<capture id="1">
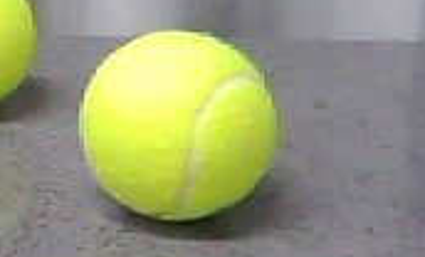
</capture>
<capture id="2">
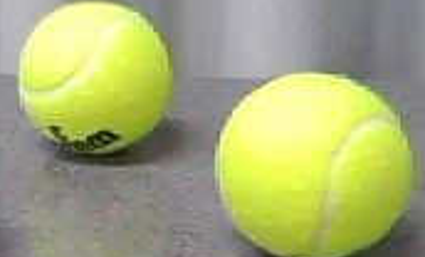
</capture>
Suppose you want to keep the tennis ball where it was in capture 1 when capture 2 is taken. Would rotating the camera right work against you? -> no
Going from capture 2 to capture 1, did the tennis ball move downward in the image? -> no
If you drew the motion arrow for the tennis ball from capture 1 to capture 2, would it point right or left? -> right
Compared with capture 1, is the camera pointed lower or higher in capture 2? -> higher
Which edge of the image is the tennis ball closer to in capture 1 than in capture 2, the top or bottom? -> top
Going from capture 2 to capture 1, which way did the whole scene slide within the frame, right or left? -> left
